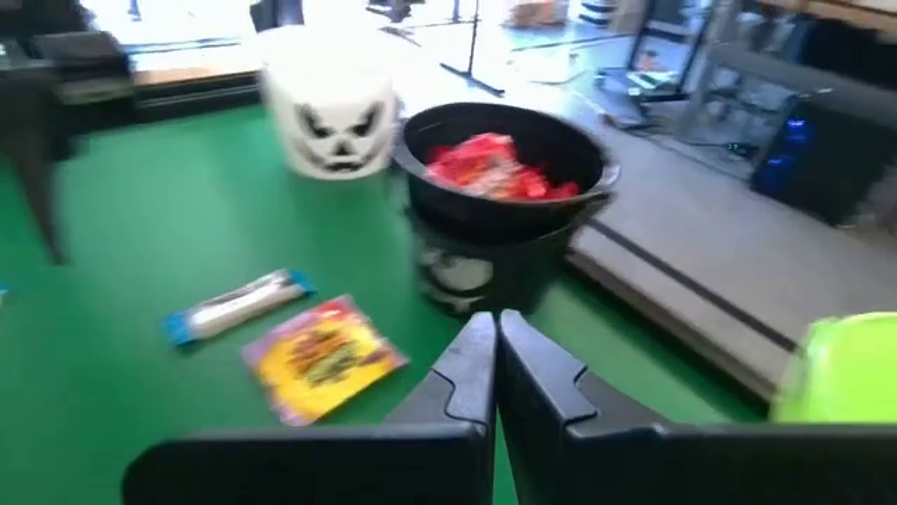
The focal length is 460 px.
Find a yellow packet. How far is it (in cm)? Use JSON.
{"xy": [323, 357], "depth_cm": 28.1}
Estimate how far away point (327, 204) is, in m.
0.43
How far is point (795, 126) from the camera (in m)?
2.25
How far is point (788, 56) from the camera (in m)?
2.52
